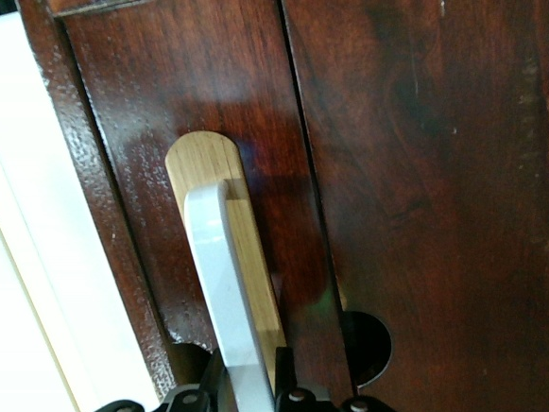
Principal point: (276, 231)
Locate the white handle relative to the gripper fingertips. Express the answer as x, y, z in inches on the camera axes x right, y down, z forward.

-0.3, -1.3, -1.3

What translation, in inches, carries the fingertip point onto the half-round cutout? Express it along the camera axes: x right, y down, z forward.

2.2, 0.0, 0.4

